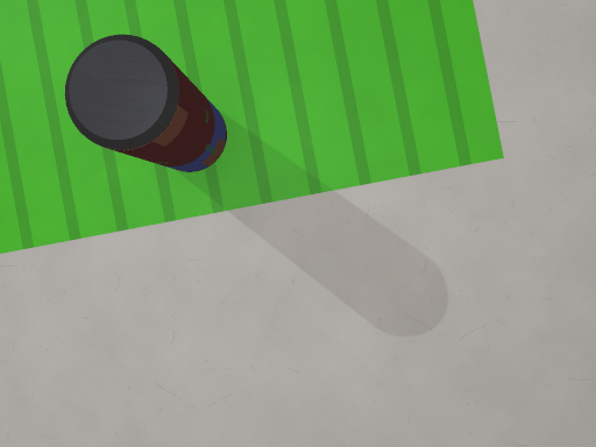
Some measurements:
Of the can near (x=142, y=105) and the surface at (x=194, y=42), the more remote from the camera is the surface at (x=194, y=42).
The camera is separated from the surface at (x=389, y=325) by 0.354 m.
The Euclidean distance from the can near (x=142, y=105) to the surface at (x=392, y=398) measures 0.260 m.
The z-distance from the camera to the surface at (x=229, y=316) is 0.357 m.
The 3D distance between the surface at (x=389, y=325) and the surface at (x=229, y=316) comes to 0.113 m.
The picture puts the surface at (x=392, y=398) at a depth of 0.355 m.
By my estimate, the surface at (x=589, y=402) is 0.350 m from the camera.
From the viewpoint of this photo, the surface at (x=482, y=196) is 0.350 m away.
